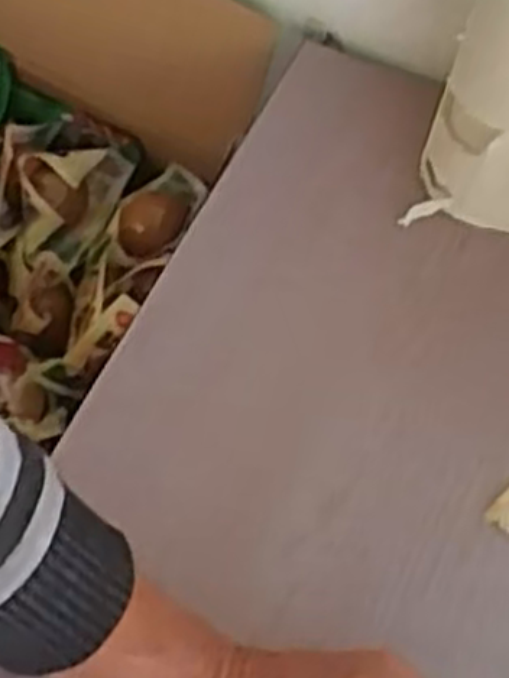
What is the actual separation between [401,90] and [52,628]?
35.5cm

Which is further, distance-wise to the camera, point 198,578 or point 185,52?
point 185,52

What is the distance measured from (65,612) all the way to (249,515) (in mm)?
126

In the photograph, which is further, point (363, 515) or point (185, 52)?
point (185, 52)

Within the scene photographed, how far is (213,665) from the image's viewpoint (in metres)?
0.397

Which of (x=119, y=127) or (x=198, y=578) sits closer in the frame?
(x=198, y=578)

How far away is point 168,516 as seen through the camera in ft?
1.536

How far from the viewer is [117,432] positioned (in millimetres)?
480

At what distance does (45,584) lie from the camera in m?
0.358

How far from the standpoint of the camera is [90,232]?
73.0cm

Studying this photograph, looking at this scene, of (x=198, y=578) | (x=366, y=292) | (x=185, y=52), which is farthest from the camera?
(x=185, y=52)

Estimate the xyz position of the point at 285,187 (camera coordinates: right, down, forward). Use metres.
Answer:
(0.015, -0.073, 0.540)

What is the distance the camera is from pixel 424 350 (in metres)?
0.513

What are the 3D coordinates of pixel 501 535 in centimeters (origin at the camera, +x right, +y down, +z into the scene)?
(10.5, 8.3, 47.9)

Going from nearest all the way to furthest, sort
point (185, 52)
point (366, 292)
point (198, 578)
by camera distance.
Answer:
point (198, 578) → point (366, 292) → point (185, 52)

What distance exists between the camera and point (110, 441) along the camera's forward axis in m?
0.477

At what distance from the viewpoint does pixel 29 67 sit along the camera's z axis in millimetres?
716

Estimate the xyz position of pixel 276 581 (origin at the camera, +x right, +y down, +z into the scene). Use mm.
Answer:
(9, 99, 463)

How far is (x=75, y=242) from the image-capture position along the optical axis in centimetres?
72.6

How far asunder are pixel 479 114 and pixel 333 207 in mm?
84

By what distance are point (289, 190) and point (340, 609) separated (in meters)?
0.199

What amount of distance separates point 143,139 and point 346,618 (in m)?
0.369

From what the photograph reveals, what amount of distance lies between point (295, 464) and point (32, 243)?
296 mm
